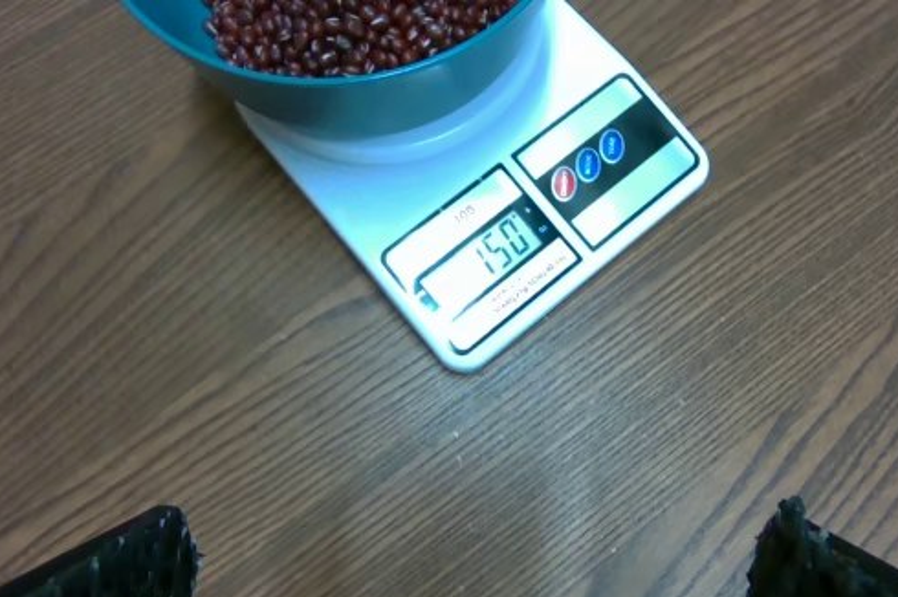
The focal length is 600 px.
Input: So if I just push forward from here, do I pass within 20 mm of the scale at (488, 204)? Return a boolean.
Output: True
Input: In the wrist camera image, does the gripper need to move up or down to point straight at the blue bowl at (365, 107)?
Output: Up
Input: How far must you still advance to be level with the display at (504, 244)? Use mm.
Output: Roughly 175 mm
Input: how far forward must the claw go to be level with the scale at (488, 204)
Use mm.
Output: Roughly 184 mm
